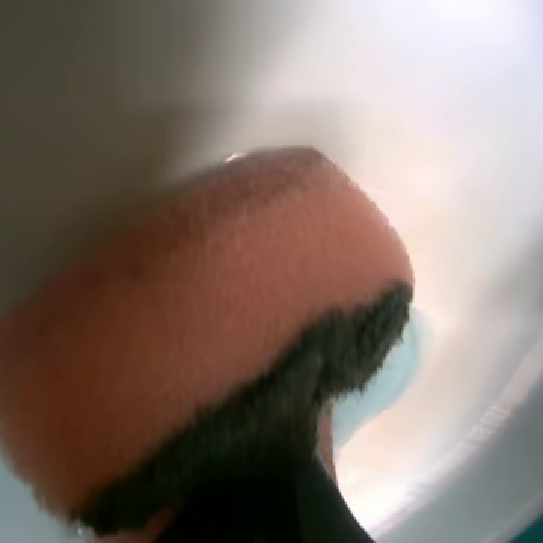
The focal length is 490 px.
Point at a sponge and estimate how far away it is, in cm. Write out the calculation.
Location: (163, 370)
Edges: (123, 230), (284, 469)
Apparent size = sqrt((284 - 123)^2 + (469 - 230)^2) = 288 px
Actual size ≈ 4.0 cm
Distance = focal length * actual size / apparent size = 490 * 4.0 / 288 = 6.8 cm
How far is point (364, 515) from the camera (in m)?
0.142
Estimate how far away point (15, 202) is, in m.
0.062
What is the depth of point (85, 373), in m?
0.064
